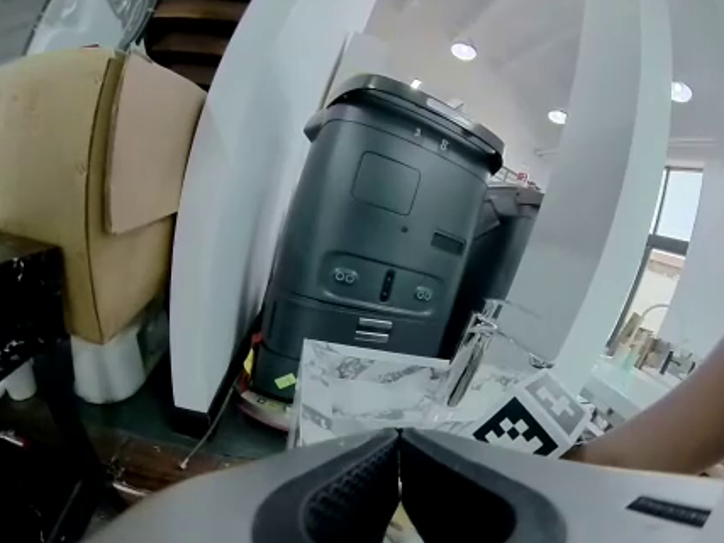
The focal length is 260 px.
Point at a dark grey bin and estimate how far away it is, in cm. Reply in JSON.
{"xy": [387, 241], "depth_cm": 64.1}
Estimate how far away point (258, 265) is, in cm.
96.9
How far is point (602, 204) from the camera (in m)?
0.472
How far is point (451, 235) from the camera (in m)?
0.706
